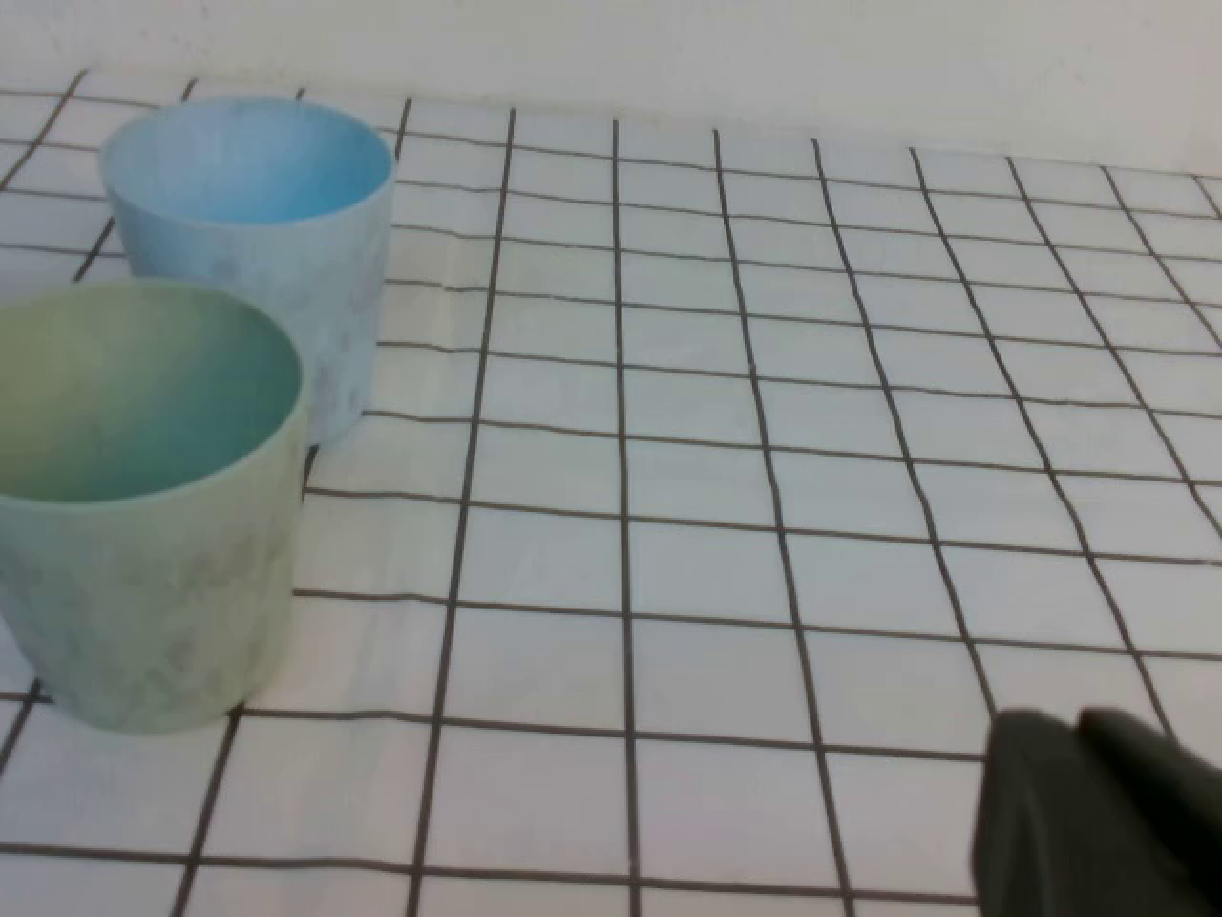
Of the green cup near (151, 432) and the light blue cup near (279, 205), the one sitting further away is the light blue cup.
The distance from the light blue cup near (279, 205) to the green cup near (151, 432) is 103 mm.
